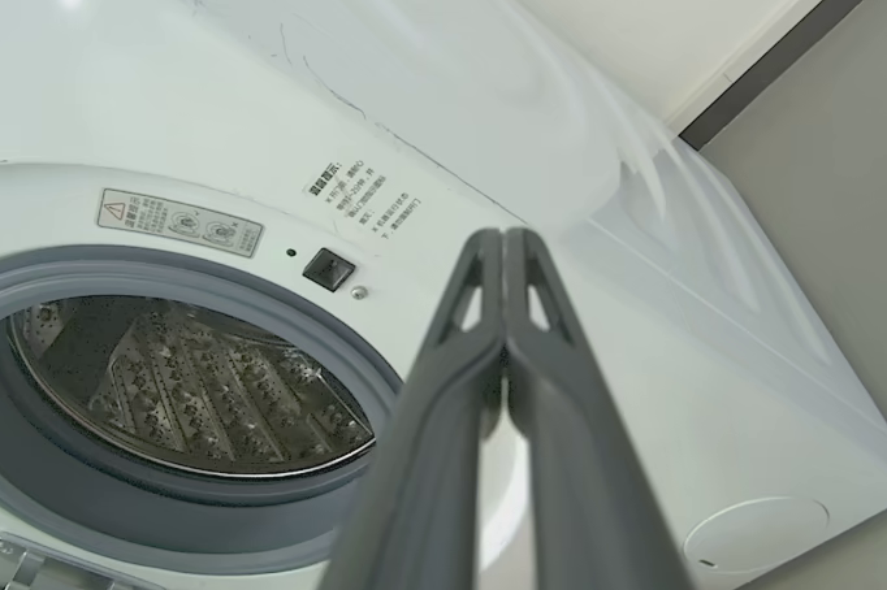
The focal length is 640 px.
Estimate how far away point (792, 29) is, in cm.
88.8
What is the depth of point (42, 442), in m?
0.514
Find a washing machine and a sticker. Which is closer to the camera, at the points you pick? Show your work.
Washing machine: at (115, 112), depth ≈ 28.4 cm
Sticker: at (138, 213), depth ≈ 33.8 cm
Comparison: 28.4 < 33.8
Closer: washing machine
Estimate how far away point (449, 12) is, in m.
0.516
